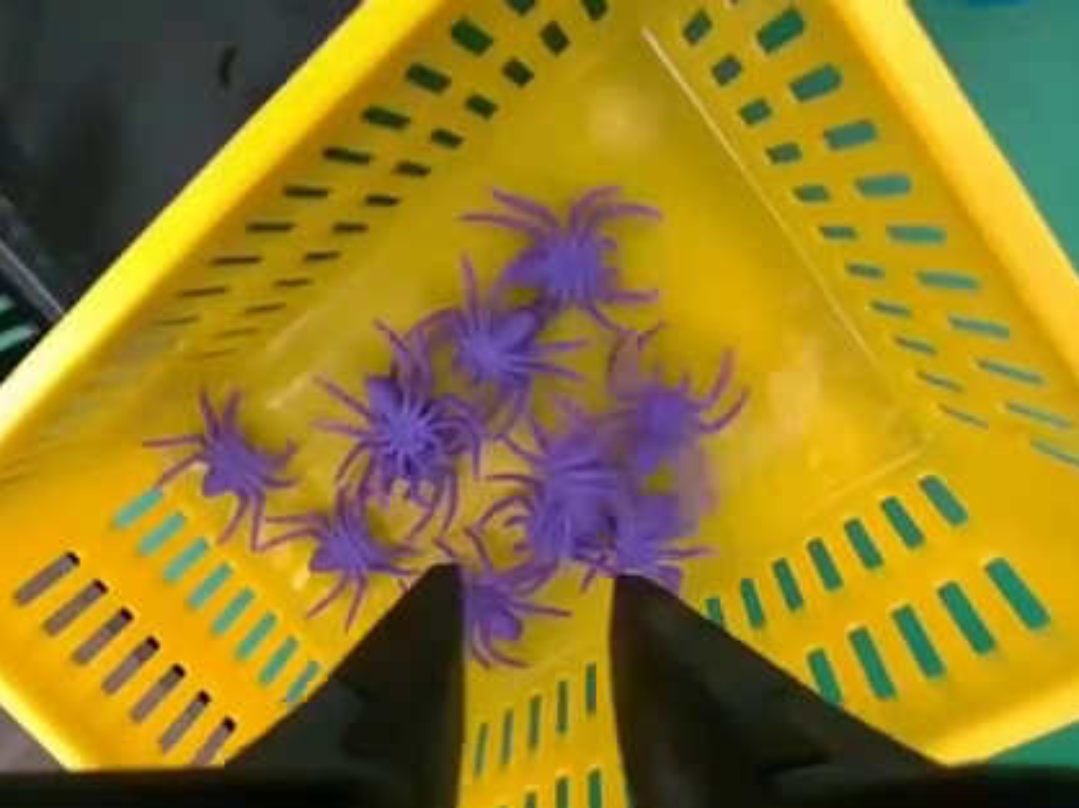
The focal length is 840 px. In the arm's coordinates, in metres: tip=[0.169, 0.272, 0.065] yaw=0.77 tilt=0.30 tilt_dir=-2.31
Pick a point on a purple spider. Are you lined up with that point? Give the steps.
Purple spider: at (241, 468)
Where the gripper would land: (578, 508)
Offset right in the picture ≈ -0.058 m
Offset up in the picture ≈ 0.003 m
Picture right, in the arm's axes = (cos(yaw), sin(yaw)) = (cos(0.77), sin(0.77)) = (0.718, 0.696)
Picture up, in the arm's axes = (-sin(yaw), cos(yaw)) = (-0.696, 0.718)
Move = offset right × picture right + offset up × picture up = -0.058 × (0.718, 0.696) + 0.003 × (-0.696, 0.718) = (-0.044, -0.038) m
Target = tip + move = (0.169, 0.272) + (-0.044, -0.038) = (0.125, 0.234) m
Length of the move = √((-0.044)² + (-0.038)²) = 0.058 m
Lined up (within 0.02 m)? 0.058 ≥ 0.02, so no
